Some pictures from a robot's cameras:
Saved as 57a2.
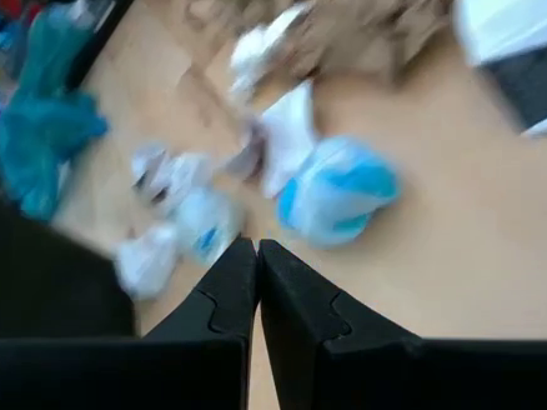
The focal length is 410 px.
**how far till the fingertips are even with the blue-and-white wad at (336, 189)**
0.060 metres

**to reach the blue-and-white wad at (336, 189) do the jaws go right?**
Yes

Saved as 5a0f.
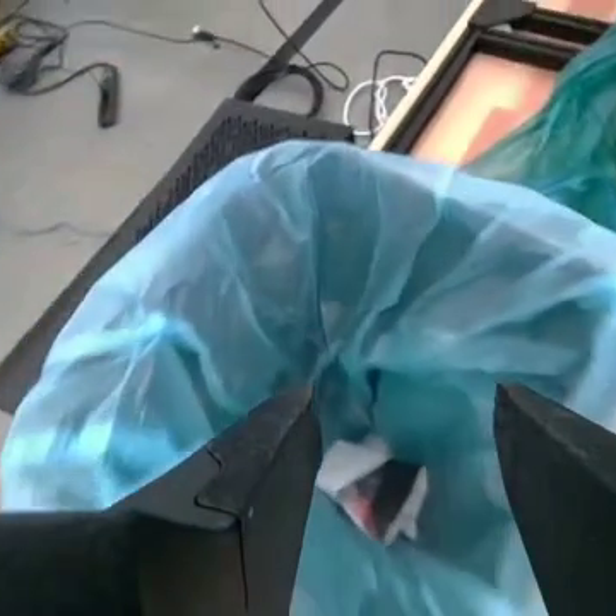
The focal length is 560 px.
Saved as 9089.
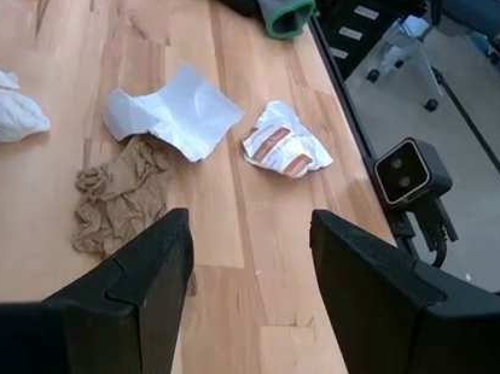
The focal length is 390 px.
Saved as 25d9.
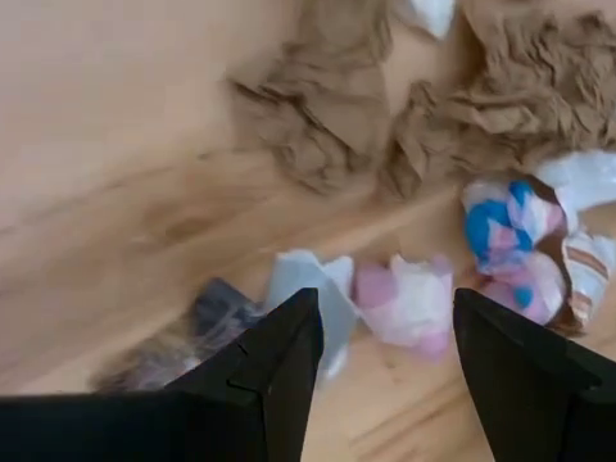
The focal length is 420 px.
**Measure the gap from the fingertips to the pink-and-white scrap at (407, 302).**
0.105 metres

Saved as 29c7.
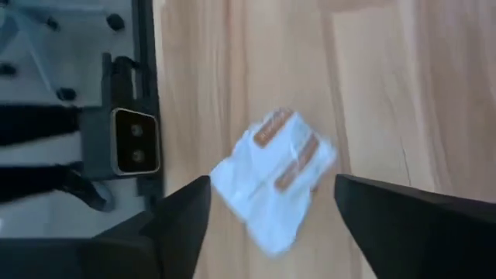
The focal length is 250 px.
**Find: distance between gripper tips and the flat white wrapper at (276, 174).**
0.051 metres

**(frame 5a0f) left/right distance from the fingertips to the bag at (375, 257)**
Left by 0.004 metres

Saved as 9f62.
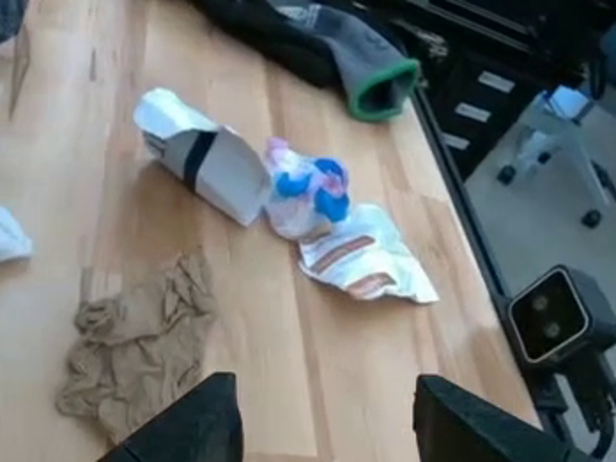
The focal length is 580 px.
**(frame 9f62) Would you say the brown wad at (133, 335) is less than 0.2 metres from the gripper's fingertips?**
Yes

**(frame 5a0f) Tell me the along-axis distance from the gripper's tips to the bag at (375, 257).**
0.166 metres

